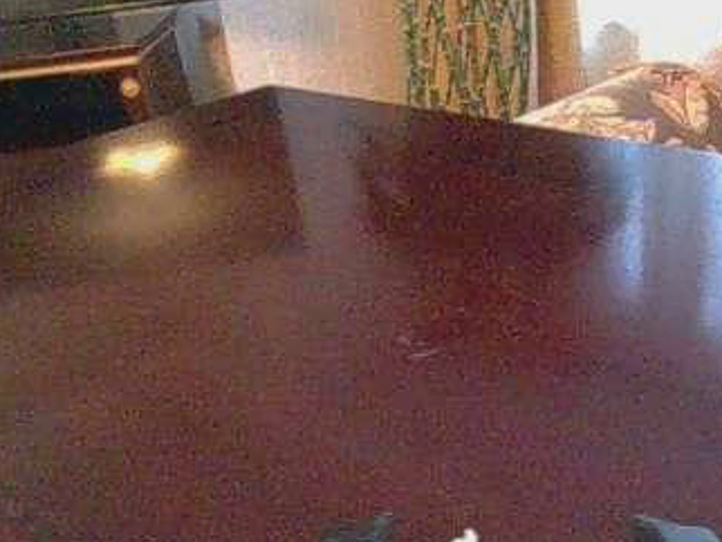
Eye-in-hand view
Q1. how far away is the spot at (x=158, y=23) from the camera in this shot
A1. 92.2 inches

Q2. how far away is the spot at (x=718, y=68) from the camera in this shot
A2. 57.0 inches

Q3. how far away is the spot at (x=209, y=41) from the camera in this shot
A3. 98.3 inches

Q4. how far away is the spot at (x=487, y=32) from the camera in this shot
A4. 74.8 inches

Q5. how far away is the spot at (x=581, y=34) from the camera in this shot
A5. 98.9 inches

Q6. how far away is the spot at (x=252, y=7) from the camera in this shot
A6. 98.3 inches

